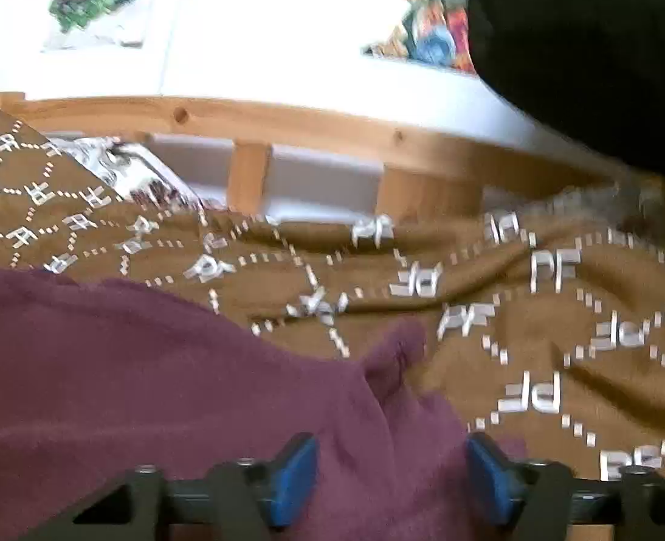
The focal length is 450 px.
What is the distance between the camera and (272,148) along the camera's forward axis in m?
0.555

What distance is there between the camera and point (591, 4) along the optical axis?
0.213 m

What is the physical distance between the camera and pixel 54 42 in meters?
0.637

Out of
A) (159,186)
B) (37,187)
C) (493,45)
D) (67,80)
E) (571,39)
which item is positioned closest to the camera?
(571,39)

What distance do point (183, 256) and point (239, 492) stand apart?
0.307 metres

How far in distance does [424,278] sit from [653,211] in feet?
0.741

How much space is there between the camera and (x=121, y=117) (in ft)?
1.889

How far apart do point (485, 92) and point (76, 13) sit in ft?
2.284

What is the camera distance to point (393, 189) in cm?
52.6

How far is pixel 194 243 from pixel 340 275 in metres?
0.141

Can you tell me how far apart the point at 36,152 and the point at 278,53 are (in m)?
0.343

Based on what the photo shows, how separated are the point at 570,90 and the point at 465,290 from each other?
158mm

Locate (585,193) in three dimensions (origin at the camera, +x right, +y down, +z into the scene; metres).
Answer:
(0.232, -0.079, 0.376)

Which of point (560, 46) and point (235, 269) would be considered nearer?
point (560, 46)

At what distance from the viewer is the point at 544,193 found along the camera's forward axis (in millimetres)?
485

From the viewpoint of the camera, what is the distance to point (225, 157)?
57.5 centimetres

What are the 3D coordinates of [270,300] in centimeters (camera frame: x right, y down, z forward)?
(-4.2, 2.0, 30.9)

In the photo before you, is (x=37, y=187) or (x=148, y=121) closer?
(x=37, y=187)

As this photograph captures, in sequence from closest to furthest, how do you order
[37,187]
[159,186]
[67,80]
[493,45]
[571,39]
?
1. [571,39]
2. [493,45]
3. [37,187]
4. [159,186]
5. [67,80]

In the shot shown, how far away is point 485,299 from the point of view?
0.284m

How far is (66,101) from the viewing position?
0.590 m

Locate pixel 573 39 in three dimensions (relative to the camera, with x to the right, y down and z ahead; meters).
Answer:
(0.144, -0.153, 0.233)

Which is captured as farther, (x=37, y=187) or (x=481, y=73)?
(x=37, y=187)
